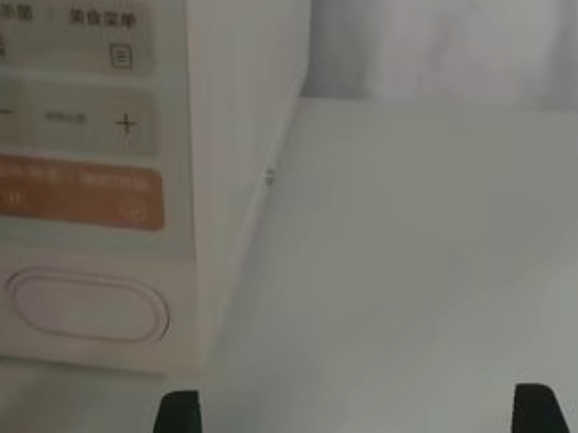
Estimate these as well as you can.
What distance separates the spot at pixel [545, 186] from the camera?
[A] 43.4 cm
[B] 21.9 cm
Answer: A
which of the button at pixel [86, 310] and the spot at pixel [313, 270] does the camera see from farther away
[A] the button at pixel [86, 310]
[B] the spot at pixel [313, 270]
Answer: B
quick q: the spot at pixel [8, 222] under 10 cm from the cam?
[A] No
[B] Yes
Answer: A
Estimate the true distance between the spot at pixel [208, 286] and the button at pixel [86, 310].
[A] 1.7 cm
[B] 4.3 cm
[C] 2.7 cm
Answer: B
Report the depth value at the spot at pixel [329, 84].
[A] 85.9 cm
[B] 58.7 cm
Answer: B
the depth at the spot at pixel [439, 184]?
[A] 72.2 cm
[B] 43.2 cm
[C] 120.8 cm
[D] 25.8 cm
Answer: B
